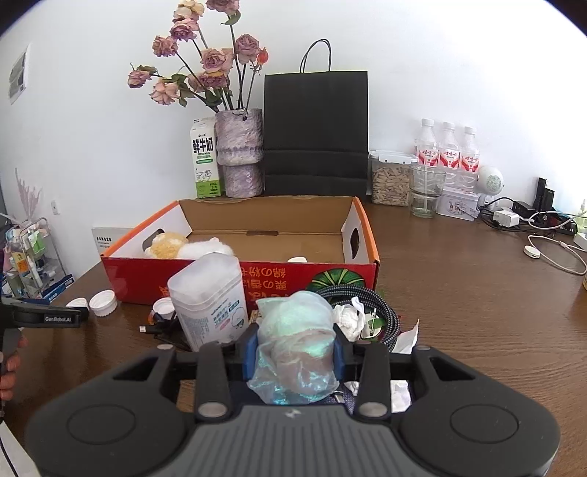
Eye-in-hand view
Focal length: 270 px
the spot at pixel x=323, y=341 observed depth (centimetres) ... 11.6
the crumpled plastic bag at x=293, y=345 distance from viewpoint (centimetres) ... 11.6
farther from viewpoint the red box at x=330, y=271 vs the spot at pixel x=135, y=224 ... spot at pixel x=135, y=224
